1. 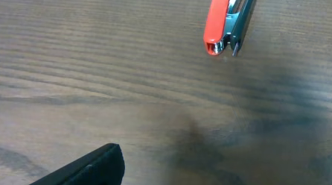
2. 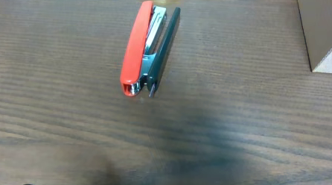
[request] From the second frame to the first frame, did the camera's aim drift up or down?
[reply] down
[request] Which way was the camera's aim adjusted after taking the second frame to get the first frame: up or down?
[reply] down
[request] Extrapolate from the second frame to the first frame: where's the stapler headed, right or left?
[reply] right
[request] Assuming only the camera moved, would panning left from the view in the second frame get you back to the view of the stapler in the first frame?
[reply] yes
